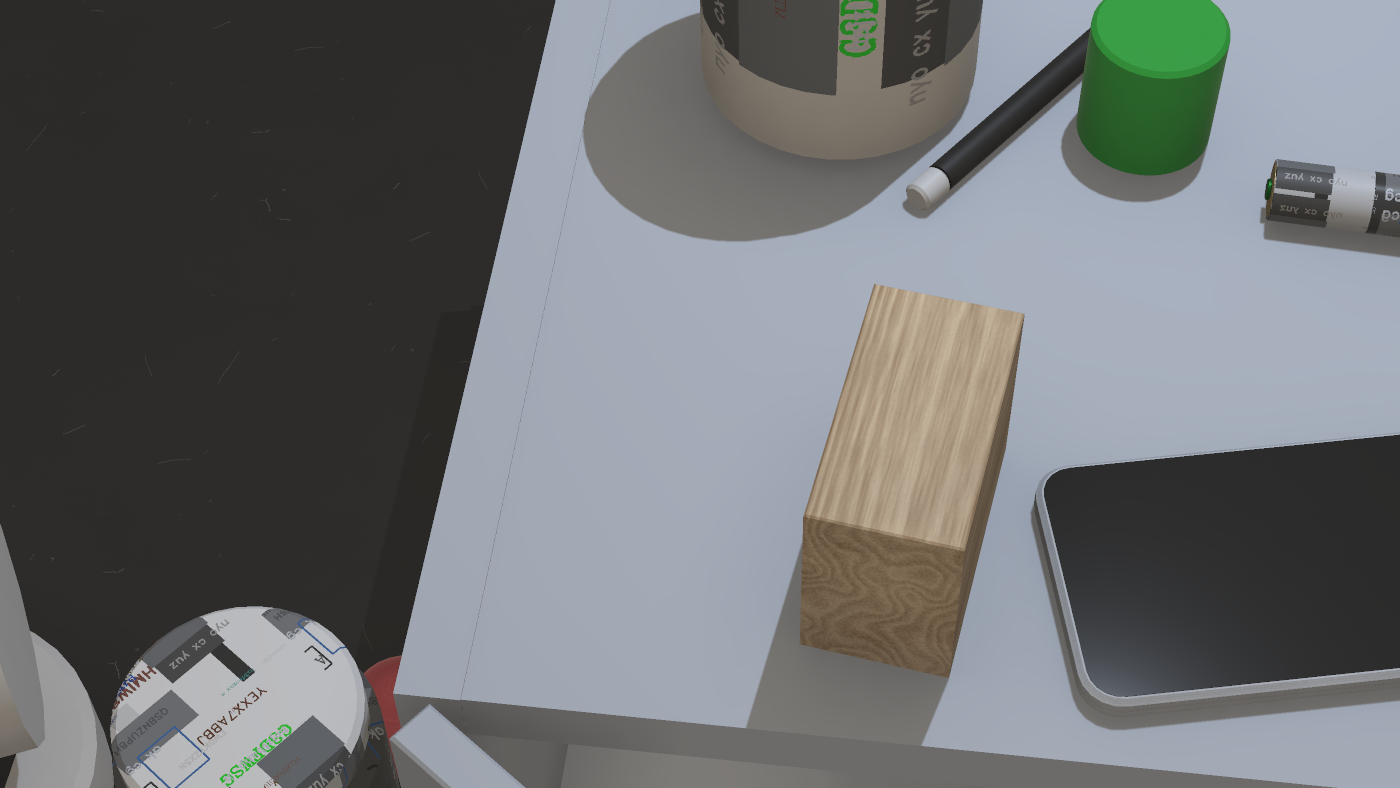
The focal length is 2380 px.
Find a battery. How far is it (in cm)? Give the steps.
Pixel: (1334, 198)
Edges: (1330, 228), (1338, 167)
Size in the image = sqrt((1338 - 1330)^2 + (228 - 167)^2) = 62 px
Real size: about 1.8 cm
Depth = focal length * real size / size in the image = 2380 * 1.8 / 62 = 69.1 cm
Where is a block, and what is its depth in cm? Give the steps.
Pixel: (908, 480)
Edges: (861, 657), (949, 299)
Size in the image = sqrt((949 - 861)^2 + (657 - 299)^2) = 369 px
Real size: about 9.5 cm
Depth = focal length * real size / size in the image = 2380 * 9.5 / 369 = 61.3 cm
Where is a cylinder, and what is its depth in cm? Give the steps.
Pixel: (1152, 83)
Edges: (1083, 73), (1218, 94)
Size in the image = sqrt((1218 - 1083)^2 + (94 - 73)^2) = 137 px
Real size: about 4.0 cm
Depth = focal length * real size / size in the image = 2380 * 4.0 / 137 = 69.5 cm
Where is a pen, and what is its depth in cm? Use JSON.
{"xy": [999, 126], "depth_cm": 72.2}
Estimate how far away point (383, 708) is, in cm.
81.1
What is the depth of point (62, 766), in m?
0.807
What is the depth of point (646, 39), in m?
0.760
